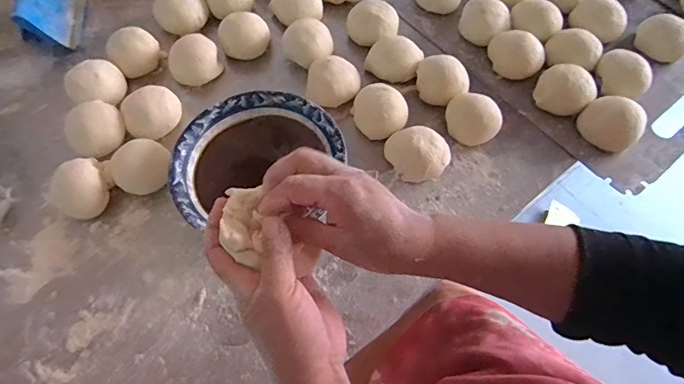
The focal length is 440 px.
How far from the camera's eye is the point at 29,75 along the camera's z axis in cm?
57.4

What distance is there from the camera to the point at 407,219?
1.058 ft

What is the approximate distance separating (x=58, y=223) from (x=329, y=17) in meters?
0.422

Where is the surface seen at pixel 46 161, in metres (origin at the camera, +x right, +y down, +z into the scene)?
(-0.345, -0.036, 0.519)

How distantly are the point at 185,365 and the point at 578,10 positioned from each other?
25.17 inches

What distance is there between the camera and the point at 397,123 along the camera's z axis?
0.500 meters

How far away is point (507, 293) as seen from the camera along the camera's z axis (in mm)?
341

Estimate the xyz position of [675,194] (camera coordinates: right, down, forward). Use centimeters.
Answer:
(127.0, 0.8, 168.8)

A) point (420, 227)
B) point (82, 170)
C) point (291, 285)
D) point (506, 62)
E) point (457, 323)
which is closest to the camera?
point (291, 285)

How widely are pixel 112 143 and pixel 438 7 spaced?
0.448 m

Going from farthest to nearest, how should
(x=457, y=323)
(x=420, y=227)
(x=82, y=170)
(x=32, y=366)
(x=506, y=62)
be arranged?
(x=457, y=323), (x=506, y=62), (x=82, y=170), (x=32, y=366), (x=420, y=227)

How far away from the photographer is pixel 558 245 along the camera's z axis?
327 mm

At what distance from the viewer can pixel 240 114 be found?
1.607ft

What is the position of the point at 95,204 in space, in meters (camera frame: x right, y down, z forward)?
(-0.260, 0.013, 0.469)

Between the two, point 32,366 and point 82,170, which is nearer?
point 32,366

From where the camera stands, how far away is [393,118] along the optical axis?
497 mm

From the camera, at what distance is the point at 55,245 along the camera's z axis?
46.4cm

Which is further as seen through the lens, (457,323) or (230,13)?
(457,323)

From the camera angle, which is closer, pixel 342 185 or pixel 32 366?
pixel 342 185

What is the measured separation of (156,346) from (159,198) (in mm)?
158

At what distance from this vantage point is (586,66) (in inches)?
21.48

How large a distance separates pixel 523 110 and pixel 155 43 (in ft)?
1.535

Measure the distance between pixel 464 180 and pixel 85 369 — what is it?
420 millimetres
